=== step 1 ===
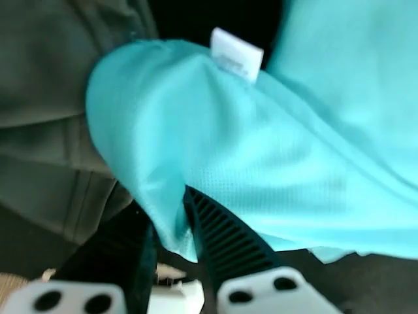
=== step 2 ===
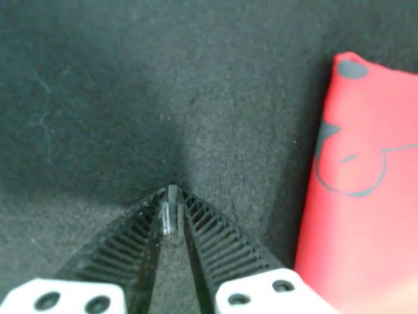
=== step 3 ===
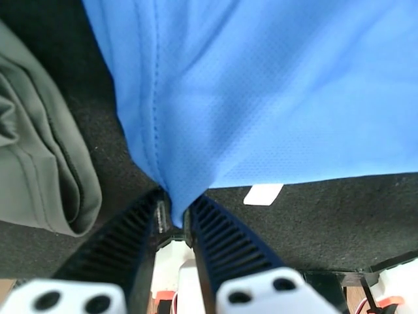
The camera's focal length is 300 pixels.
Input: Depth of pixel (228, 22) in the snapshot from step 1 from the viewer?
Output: 5.0 in
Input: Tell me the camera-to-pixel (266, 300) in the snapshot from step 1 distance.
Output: 2.8 in
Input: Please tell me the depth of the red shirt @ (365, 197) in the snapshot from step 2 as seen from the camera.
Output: 5.5 in
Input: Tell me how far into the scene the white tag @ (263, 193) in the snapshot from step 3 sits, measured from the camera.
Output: 7.1 in
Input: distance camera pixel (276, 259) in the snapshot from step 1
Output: 3.4 in
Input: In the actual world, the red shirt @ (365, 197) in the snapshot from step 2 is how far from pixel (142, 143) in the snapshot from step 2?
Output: 4.3 in
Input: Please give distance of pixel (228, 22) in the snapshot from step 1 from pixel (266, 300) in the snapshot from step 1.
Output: 4.2 in
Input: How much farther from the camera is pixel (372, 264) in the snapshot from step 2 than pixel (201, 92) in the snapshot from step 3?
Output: 0.9 in
